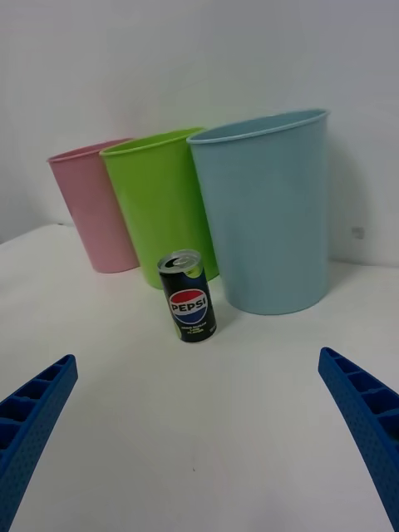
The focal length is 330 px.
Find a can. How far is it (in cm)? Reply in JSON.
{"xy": [183, 279], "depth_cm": 36.1}
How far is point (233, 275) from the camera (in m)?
0.42
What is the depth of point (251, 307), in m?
0.43
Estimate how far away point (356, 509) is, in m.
0.22
